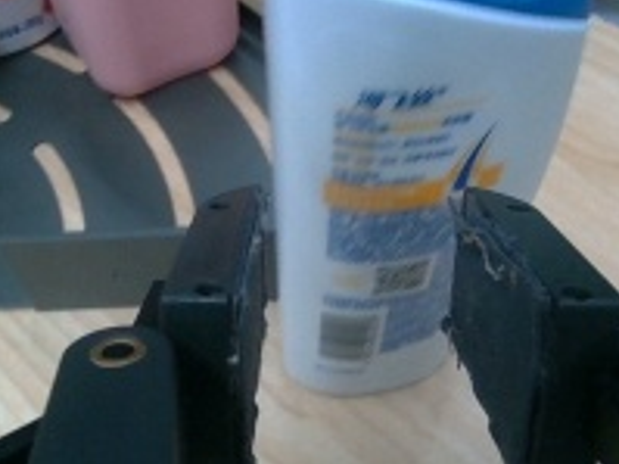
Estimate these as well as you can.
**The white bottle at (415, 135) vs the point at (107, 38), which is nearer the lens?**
the white bottle at (415, 135)

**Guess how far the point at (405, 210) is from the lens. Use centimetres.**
approx. 13.2 cm

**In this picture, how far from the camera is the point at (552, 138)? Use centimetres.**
approx. 12.6 cm

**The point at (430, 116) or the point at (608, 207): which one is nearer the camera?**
the point at (430, 116)

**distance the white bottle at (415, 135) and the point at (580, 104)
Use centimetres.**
approx. 19.7 cm

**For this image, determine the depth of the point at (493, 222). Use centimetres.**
approx. 9.6 cm

